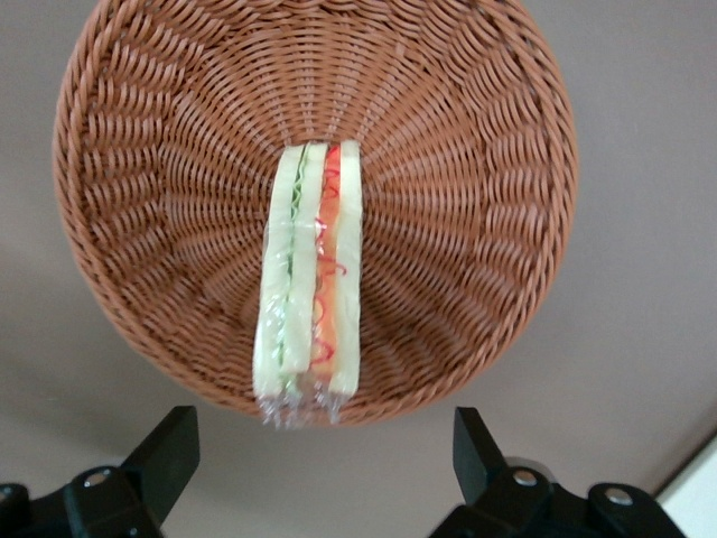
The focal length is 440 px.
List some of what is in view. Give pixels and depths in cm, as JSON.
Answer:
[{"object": "white-bread triangular sandwich", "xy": [310, 287], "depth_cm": 21.7}, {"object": "round reddish-brown wicker basket", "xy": [145, 168], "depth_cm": 28.0}]

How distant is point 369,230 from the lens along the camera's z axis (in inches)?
11.38

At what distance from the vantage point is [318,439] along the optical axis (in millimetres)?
357

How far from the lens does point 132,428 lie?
1.186ft

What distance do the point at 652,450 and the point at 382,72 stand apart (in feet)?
1.158

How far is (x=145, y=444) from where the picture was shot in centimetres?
12.2

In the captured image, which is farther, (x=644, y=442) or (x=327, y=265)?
(x=644, y=442)

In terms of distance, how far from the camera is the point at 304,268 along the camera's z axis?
0.722 ft

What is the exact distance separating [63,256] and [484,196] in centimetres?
30.3

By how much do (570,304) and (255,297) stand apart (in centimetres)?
22.4

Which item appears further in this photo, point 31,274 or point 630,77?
point 31,274

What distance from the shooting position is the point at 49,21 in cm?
27.0

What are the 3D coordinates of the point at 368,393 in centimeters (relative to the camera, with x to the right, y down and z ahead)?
(0.4, 7.9, 29.0)

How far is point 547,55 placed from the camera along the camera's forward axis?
0.222m

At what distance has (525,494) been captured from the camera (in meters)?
0.098

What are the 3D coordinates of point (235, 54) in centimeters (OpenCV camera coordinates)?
(-7.7, -13.5, 26.4)

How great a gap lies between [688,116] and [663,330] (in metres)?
0.147

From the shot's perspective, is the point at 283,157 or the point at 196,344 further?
the point at 196,344
